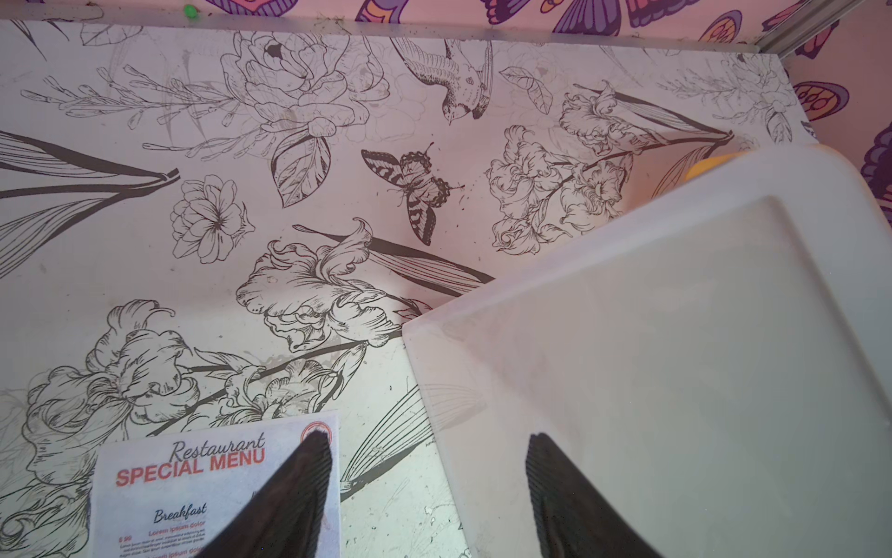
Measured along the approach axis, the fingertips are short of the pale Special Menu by 5.4 cm.
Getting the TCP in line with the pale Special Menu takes 15.7 cm left and 10.8 cm down.
